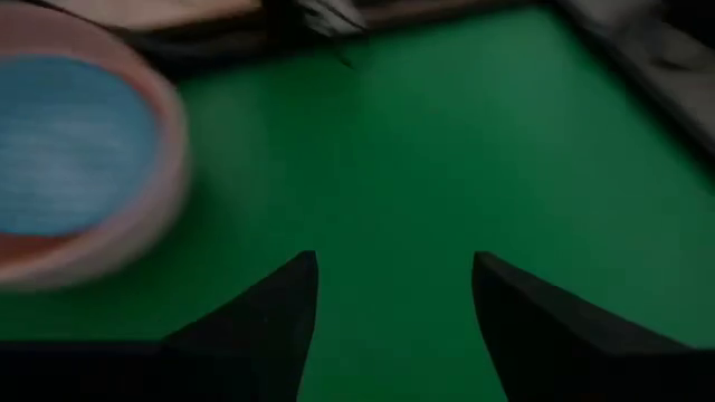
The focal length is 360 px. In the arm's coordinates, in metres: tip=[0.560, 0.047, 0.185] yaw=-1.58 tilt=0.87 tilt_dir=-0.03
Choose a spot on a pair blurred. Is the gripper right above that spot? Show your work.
Pair blurred: at (70, 156)
Spot straight below the gripper: (366, 347)
Gap right in the image ≈ -0.197 m
Gap up in the image ≈ 0.101 m
Image right, in the arm's axes = (cos(yaw), sin(yaw)) = (cos(-1.58), sin(-1.58)) = (-0.009, -1.000)
Image up, in the arm's axes = (-sin(yaw), cos(yaw)) = (1.000, -0.009)
Move = gap right × image right + gap up × image up = -0.197 × (-0.009, -1.000) + 0.101 × (1.000, -0.009) = (0.103, 0.196) m
Goal = tip + move = (0.560, 0.047) + (0.103, 0.196) = (0.663, 0.243) m
Distance to move = √(0.103² + 0.196²) = 0.221 m
Lined up (within 0.02 m)? 0.221 ≥ 0.02, so no
